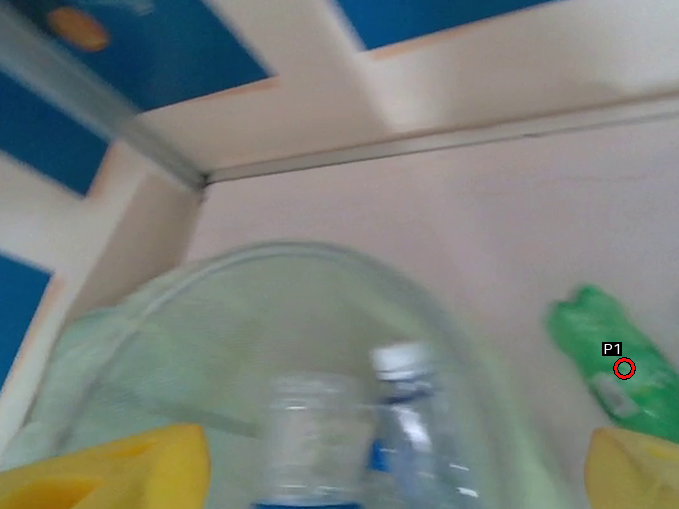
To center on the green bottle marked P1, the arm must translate right.
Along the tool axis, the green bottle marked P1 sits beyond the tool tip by 23.2 centimetres.
